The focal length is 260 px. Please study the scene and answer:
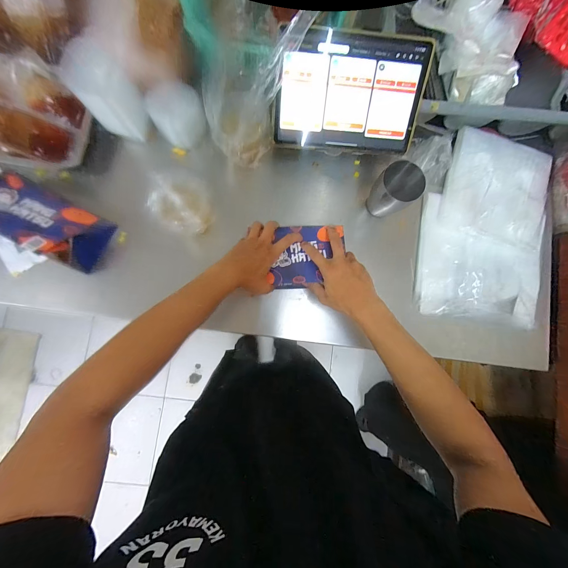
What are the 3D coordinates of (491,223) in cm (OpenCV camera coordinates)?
(42.1, -12.3, 52.8)

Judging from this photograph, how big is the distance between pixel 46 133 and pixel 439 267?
0.794 metres

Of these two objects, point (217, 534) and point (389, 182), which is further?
point (389, 182)

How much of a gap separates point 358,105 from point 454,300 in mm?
406

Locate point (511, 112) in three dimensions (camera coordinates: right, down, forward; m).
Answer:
(0.458, -0.346, 0.524)

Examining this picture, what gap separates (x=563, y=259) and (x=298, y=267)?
69.1cm

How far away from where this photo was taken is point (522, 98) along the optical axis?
574 mm

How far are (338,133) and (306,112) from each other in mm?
69

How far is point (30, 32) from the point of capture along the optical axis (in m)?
0.483

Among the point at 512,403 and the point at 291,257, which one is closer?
the point at 291,257

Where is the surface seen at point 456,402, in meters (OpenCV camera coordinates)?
(0.222, 0.152, 0.335)

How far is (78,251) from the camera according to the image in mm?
462

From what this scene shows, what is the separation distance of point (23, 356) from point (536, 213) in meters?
2.040

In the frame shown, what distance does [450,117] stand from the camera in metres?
0.541

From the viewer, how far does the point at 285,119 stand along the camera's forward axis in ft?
1.530

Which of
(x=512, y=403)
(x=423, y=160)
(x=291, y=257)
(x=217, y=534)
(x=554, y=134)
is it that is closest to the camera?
(x=217, y=534)

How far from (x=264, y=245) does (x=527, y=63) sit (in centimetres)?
68.1

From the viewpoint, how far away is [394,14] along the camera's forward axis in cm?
50.2

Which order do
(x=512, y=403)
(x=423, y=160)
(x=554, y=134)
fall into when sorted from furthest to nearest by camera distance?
1. (x=512, y=403)
2. (x=554, y=134)
3. (x=423, y=160)

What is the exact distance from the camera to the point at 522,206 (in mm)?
538

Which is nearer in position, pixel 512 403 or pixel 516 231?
pixel 516 231

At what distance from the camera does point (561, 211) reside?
0.564 m

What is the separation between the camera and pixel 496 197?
533 mm
